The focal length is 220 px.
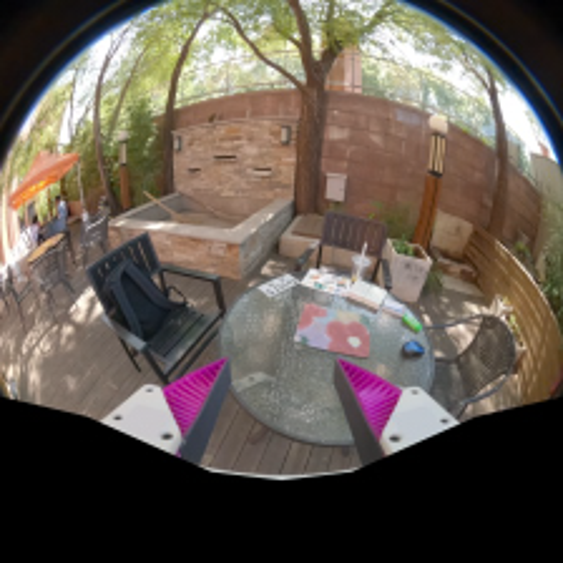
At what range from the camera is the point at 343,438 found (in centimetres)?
41.7

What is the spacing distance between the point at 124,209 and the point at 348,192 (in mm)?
4467

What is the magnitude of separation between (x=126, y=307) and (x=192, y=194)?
3.612 meters

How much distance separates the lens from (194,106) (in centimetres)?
296.8

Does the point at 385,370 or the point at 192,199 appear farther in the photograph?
the point at 192,199

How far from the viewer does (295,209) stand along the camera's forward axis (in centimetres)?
352.7

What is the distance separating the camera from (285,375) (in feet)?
1.920

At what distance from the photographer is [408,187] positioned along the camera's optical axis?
2.927m

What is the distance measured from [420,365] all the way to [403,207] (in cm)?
334.5

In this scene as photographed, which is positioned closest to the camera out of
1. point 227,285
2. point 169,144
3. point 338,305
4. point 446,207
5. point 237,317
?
point 237,317

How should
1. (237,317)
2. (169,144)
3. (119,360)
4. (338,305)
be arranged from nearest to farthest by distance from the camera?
(237,317) → (338,305) → (119,360) → (169,144)

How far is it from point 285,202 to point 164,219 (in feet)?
7.450

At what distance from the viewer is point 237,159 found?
3264 millimetres

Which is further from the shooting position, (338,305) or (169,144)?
(169,144)

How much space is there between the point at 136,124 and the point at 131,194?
1.540 meters

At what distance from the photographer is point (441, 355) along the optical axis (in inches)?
56.74

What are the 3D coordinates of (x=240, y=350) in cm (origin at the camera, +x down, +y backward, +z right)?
(21.7, -65.2, -13.0)

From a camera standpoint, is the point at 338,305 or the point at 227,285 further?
the point at 227,285

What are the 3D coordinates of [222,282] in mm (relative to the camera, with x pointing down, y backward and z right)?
(19, -2156, -595)

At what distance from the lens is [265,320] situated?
77.1 cm

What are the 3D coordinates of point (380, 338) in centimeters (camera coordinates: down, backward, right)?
(20.4, -71.0, 35.3)

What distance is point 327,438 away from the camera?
16.58 inches

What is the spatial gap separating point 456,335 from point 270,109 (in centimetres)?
406.9
